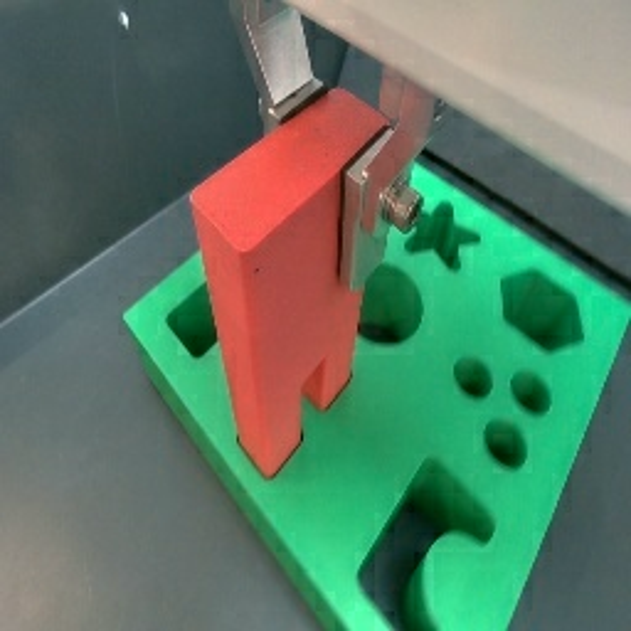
Operator: From the camera, how far is the point at [481, 50]? In cm, please.
Robot: 7 centimetres from the camera.
Operator: How far off is the point at [390, 188] from the peg seen at [267, 299]? In cm, please.
Robot: My estimate is 4 centimetres.
Operator: Let me check the distance from the point at [565, 240] to the point at [499, 213]. In cm, please.
Robot: roughly 6 centimetres
Operator: Need to know if the point at [565, 240] is further from the camera than the peg seen at [267, 299]. Write 1 for yes and 0 for no.
Robot: 1
Operator: distance the point at [173, 341] and the point at [48, 252]
In cm, please.
Robot: approx 16 centimetres
Operator: Range to the point at [390, 188]? In cm, please.
Robot: 11 centimetres, roughly.
Operator: Estimate, in the real 3D scene, the distance from the point at [481, 50] to the point at [383, 383]. In cm, please.
Robot: Roughly 16 centimetres.
